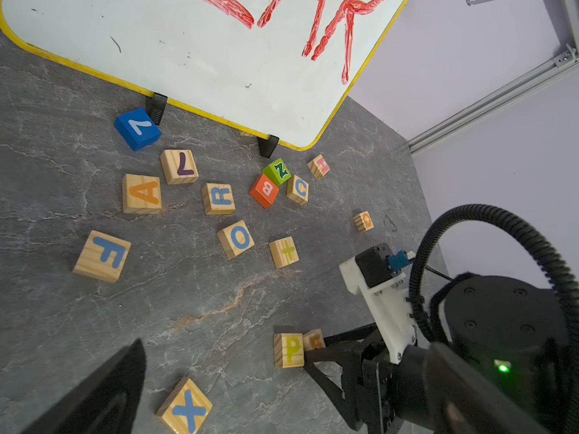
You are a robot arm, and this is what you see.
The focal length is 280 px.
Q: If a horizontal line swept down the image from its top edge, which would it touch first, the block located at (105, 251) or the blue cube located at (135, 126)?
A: The blue cube
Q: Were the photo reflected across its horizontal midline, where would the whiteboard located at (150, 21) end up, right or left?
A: Left
